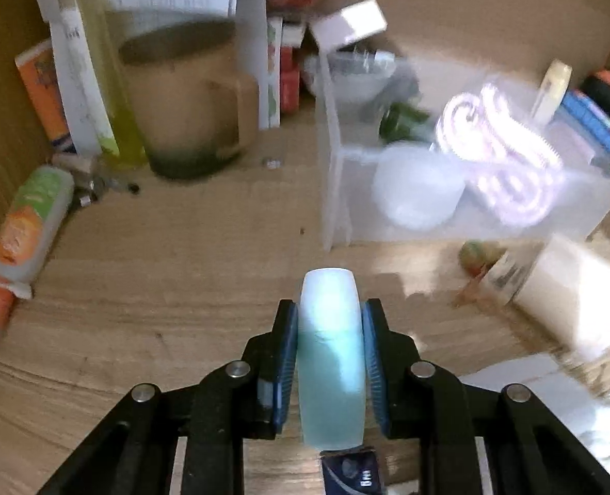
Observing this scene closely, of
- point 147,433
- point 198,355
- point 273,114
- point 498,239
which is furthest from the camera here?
point 273,114

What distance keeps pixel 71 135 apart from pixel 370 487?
36.5cm

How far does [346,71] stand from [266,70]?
7.3cm

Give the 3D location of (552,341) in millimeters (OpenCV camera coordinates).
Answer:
(161, 66, 155)

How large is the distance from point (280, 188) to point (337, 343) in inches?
6.20

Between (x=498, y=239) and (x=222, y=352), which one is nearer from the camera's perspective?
(x=222, y=352)

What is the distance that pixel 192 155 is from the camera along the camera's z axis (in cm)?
22.1

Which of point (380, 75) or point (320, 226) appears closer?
point (320, 226)

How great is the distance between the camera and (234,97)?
177 mm

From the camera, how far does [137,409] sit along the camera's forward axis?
6.4 cm

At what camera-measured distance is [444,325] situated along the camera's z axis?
169 mm

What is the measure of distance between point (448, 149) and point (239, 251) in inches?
6.43

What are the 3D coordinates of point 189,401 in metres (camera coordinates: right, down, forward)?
(-0.032, 0.041, 0.074)

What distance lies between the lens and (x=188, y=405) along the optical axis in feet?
0.239

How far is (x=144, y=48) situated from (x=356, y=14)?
0.199 metres

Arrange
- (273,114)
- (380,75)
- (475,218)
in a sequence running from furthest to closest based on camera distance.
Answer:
(273,114) > (380,75) > (475,218)

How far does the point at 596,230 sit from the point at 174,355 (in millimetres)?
374

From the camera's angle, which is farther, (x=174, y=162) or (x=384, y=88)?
(x=384, y=88)

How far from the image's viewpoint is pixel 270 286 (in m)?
0.186

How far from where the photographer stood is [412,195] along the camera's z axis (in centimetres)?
16.7

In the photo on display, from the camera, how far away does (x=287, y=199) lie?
231mm

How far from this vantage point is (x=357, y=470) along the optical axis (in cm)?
11.5

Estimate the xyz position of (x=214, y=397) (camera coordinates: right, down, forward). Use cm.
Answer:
(-2.3, 3.7, 7.0)
